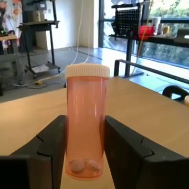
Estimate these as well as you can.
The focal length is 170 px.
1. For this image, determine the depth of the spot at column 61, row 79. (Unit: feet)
10 ft
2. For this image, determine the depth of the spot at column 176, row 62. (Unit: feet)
11 ft
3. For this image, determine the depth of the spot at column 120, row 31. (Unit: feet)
8 ft
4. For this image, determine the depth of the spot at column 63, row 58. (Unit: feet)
13 ft
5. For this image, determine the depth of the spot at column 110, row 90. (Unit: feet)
1 ft
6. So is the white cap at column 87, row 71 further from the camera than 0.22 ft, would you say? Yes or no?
yes
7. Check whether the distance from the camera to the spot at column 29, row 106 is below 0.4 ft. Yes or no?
no
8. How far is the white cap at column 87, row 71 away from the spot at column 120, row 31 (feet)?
8 ft
